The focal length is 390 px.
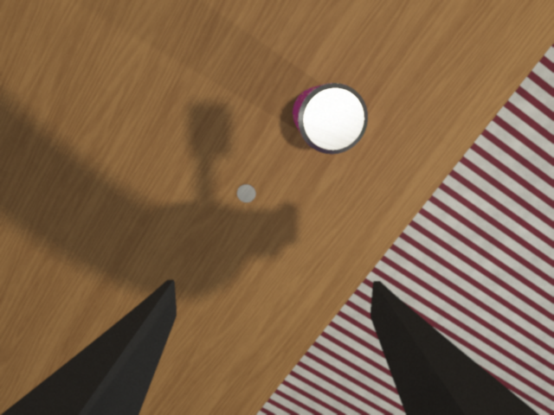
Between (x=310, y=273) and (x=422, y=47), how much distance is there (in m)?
0.280

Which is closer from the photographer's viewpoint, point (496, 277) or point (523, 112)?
point (523, 112)

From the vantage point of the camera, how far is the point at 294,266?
0.469 metres

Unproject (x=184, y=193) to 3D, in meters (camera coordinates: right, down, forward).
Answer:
(-0.106, -0.016, 0.444)

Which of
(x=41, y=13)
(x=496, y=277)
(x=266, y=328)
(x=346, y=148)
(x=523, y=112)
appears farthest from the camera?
(x=496, y=277)

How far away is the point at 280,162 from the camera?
43.4 cm

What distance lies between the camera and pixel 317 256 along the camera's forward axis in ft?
1.527

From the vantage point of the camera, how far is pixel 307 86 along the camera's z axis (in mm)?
411

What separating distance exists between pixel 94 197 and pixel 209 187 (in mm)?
135

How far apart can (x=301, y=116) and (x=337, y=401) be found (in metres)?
1.360

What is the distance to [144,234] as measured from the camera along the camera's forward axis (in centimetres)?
45.9

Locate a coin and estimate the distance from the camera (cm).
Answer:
(246, 193), 44.2 cm

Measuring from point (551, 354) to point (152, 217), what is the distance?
1.490m

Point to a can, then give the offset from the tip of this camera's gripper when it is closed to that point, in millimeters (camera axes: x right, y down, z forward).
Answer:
(331, 118), offset (42, -105, 128)

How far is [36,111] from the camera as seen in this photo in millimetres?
420

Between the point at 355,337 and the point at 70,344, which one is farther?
the point at 355,337

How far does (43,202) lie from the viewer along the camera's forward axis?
1.472ft

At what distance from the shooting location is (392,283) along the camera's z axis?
4.133ft

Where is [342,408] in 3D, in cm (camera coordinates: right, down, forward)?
(23.7, 73.1, 140.2)
